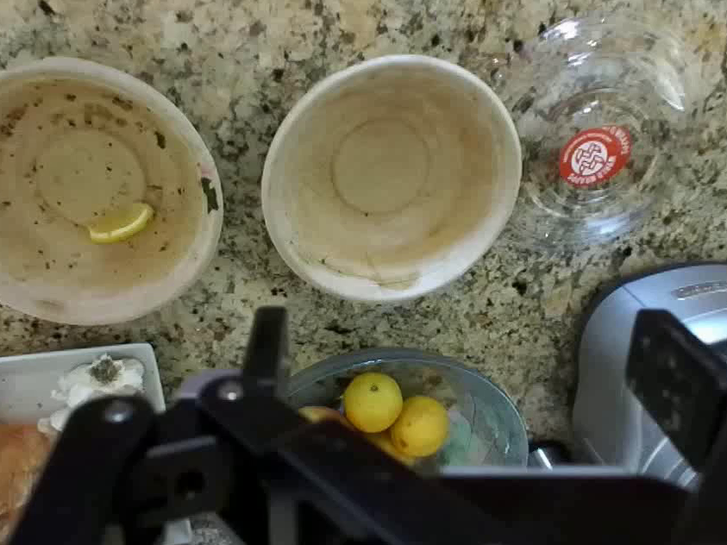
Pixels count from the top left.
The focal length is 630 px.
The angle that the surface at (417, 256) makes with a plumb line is 28 deg.
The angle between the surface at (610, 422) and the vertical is 0 deg.
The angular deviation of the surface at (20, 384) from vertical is 88 deg.
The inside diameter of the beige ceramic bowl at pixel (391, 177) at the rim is 18.9 cm.
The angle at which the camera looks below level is 59 deg.
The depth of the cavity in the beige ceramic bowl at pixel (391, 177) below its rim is 5.7 cm.
